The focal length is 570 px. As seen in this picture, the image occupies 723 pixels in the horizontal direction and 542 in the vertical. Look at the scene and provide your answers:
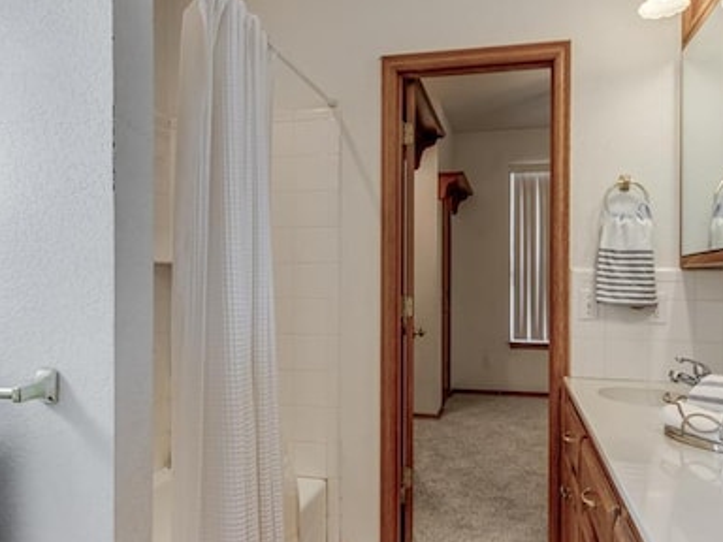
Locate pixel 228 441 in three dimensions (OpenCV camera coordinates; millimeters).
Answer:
(-327, 420, 1381)

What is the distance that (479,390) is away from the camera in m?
5.74

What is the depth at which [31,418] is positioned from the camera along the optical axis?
861mm

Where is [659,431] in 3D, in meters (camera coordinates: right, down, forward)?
(0.73, 0.40, 1.39)

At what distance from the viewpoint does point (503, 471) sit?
3495 mm

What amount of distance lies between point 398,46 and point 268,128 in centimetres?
98

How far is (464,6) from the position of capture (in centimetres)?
234

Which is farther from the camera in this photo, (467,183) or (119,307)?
(467,183)

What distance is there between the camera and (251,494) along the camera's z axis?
143 centimetres

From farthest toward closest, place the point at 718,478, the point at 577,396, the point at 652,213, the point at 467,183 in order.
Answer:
the point at 467,183 → the point at 652,213 → the point at 577,396 → the point at 718,478

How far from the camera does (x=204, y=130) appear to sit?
1357mm

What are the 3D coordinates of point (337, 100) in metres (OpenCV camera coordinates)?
(-0.10, -0.72, 2.42)

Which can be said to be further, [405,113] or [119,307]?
[405,113]

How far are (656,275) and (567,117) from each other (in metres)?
0.70

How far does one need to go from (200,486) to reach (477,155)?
4981 mm

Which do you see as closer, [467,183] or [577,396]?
[577,396]

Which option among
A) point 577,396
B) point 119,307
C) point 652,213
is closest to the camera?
point 119,307

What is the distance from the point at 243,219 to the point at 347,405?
1202 millimetres

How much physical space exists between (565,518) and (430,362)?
2810mm

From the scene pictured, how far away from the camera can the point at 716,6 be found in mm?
1844

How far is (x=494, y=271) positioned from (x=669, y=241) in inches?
141

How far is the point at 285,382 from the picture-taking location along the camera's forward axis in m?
2.43

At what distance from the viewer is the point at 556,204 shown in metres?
2.26
